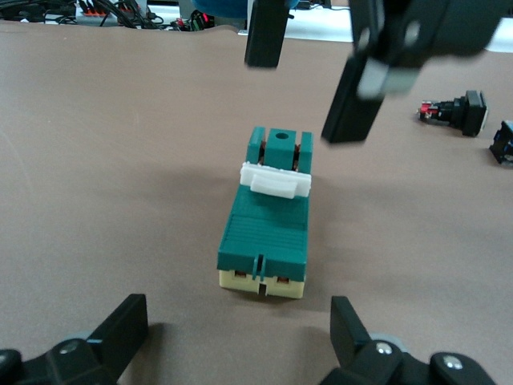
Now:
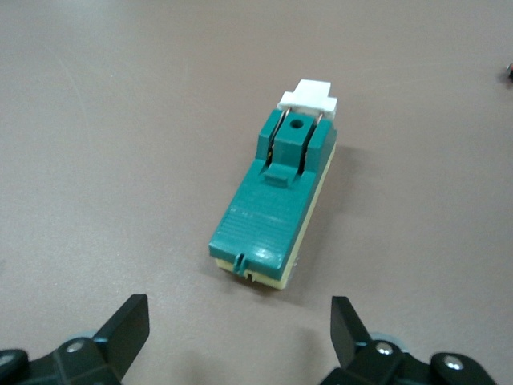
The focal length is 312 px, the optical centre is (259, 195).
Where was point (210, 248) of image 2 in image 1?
[220, 255]
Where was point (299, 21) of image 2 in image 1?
[239, 81]
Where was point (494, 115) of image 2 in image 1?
[421, 142]
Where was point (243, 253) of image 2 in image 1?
[261, 254]
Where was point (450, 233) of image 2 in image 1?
[430, 227]
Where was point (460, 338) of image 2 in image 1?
[480, 312]
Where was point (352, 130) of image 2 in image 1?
[315, 157]
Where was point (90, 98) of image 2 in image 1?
[20, 139]
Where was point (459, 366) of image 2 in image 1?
on the gripper
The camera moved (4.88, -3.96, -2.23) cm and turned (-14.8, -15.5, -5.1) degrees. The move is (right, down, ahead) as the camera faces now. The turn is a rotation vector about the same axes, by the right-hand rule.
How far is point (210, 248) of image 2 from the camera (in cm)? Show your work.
Match in image 1: (220, 255)
Lens distortion: small
Without the rotation = (220, 255) rotated by (14.8, 15.5, 5.1) degrees = (304, 173)
Parallax in x = 304 - 210 = 94 px
Pixels from centre = 304 - 259 = 45 px
Depth = (focal length × move right - pixels from centre × move ahead) / parallax = (312 × 4.88 - 45 × (-2.23)) / 94 = (1522.56 - (-100.35)) / 94 = 1622.91 / 94 = 17.3 cm
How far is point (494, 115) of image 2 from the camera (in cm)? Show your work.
Match in image 1: (421, 142)
Lens distortion: small
Without the rotation = (421, 142) rotated by (14.8, 15.5, 5.1) degrees = (582, 54)
Parallax in x = 582 - 494 = 88 px
Pixels from centre = 582 - 259 = 323 px
Depth = (focal length × move right - pixels from centre × move ahead) / parallax = (312 × 4.88 - 323 × (-2.23)) / 88 = (1522.56 - (-720.29)) / 88 = 2242.85 / 88 = 25.5 cm
